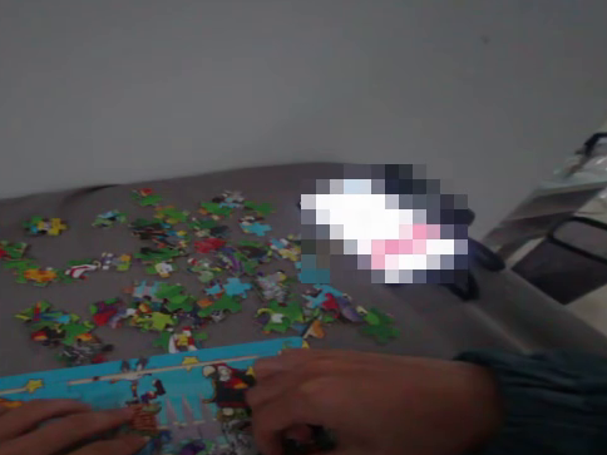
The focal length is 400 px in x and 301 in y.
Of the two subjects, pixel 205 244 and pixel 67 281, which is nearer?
pixel 67 281

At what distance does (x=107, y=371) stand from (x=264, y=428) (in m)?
0.12

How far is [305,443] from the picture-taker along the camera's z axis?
23.5 cm

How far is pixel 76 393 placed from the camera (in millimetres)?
221

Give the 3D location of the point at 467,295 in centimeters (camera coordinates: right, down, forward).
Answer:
(13.6, 8.1, 39.5)

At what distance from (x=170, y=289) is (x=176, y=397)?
117 millimetres

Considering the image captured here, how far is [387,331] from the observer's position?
0.34 m

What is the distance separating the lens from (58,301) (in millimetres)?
280

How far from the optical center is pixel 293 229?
0.42 m

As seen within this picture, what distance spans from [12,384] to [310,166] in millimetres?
449

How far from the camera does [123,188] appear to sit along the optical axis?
0.43 metres

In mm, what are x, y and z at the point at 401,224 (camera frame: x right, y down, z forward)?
(109, -2, 534)

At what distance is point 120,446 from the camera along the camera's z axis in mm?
175

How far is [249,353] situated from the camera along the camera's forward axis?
0.924 ft

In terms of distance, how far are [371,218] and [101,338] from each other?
375 millimetres

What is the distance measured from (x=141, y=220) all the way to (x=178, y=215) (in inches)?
1.56

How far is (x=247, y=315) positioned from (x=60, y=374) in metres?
0.15

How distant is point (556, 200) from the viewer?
4.627 ft

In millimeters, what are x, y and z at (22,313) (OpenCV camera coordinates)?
(-213, 86, 260)
